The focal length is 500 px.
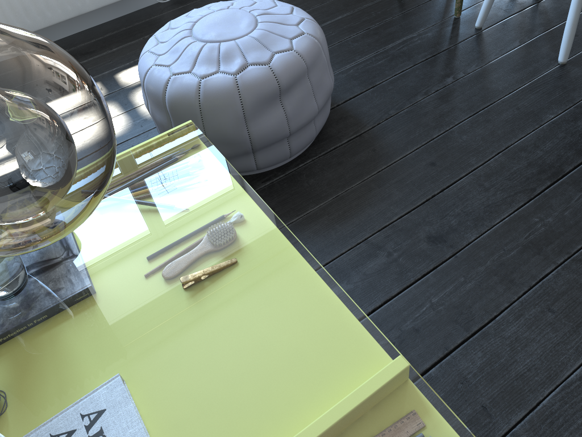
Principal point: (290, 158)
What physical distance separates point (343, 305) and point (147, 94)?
924cm

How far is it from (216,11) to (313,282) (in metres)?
9.19

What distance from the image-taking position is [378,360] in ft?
31.5

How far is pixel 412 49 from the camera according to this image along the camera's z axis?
78.1 inches

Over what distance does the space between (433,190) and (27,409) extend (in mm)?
10867

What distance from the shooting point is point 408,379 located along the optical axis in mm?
9342

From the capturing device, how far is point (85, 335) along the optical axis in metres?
10.2

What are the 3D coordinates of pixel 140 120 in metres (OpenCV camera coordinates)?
(-0.56, -0.14, 1.86)

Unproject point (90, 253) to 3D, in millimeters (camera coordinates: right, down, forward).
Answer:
(-4195, 1981, 10480)

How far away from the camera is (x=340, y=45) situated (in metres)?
2.08

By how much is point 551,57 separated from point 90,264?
1036 cm

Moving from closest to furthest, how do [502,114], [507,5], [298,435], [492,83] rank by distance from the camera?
[502,114], [492,83], [507,5], [298,435]

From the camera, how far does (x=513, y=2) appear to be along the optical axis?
2159 mm

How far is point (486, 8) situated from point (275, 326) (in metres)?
9.26

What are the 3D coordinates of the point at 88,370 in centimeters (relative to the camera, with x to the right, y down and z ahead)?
(-404, 422, 1001)

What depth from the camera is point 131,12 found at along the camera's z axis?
102 inches

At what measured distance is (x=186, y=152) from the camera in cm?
1053

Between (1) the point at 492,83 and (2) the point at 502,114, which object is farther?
(1) the point at 492,83

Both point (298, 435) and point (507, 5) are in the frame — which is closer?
point (507, 5)

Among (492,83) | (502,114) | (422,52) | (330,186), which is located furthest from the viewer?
(422,52)

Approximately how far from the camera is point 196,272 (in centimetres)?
1058

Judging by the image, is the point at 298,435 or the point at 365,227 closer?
the point at 365,227

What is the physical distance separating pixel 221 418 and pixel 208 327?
1.73 m
